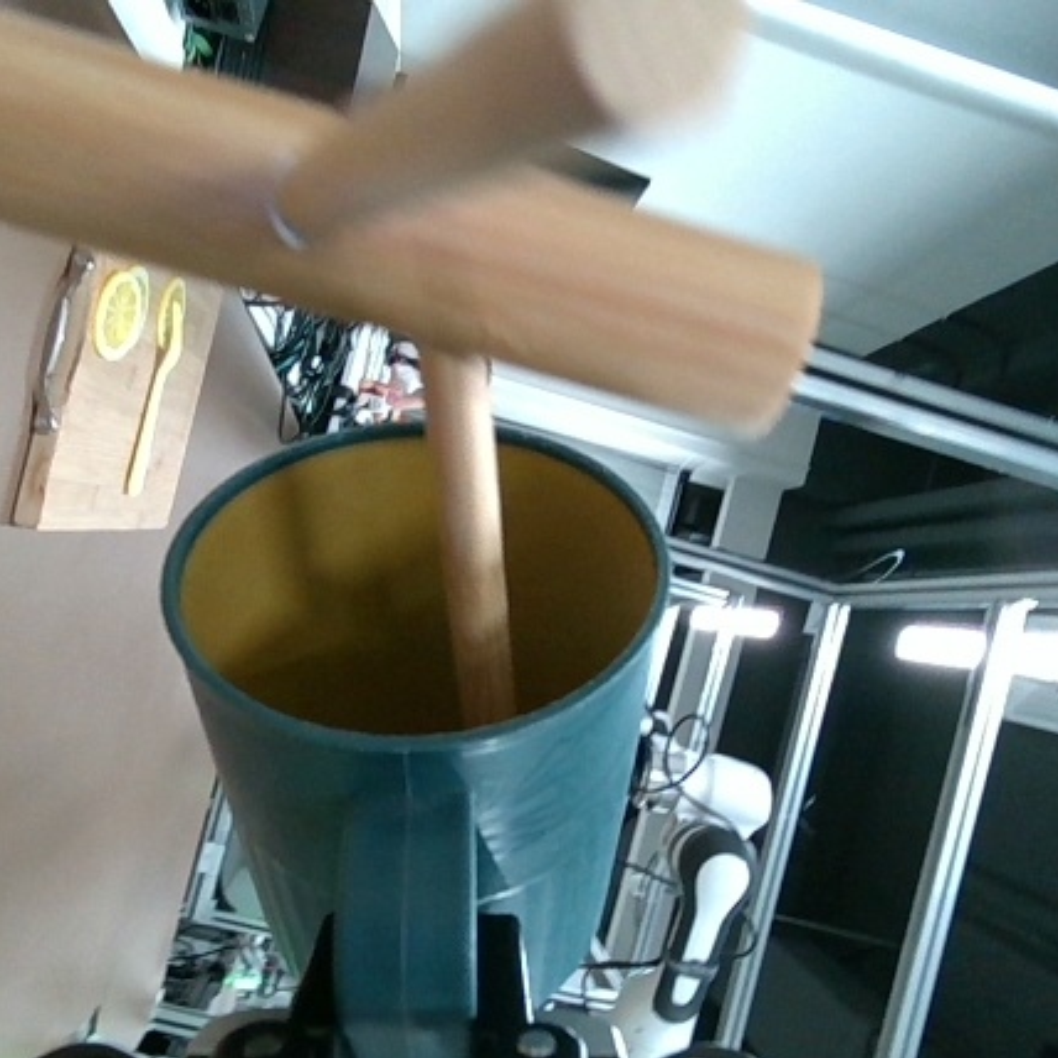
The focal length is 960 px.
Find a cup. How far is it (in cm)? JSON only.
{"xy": [547, 792], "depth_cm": 13.8}
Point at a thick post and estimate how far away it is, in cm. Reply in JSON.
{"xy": [179, 149], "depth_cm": 10.1}
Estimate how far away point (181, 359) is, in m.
0.695
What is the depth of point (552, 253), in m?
0.107
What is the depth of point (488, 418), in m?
0.129
